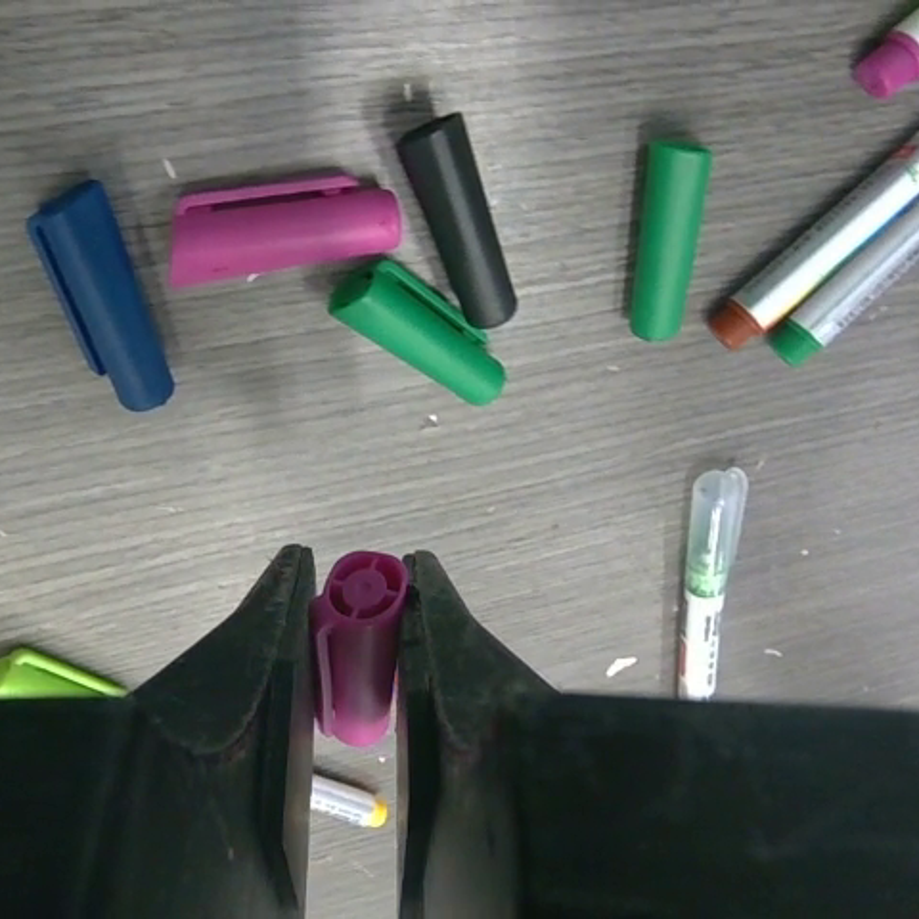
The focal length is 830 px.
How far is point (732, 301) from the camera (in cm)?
18.4
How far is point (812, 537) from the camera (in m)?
0.255
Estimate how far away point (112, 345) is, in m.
0.145
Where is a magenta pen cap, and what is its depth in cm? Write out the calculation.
Pixel: (270, 228)
Opposite edges: (173, 242), (398, 210)
Span in pixels = √((398 − 173)² + (242 − 210)²) = 227 px
Actual span ≈ 3.9 cm
Distance = focal length × actual span / span in pixels = 830 × 3.9 / 227 = 14.3 cm
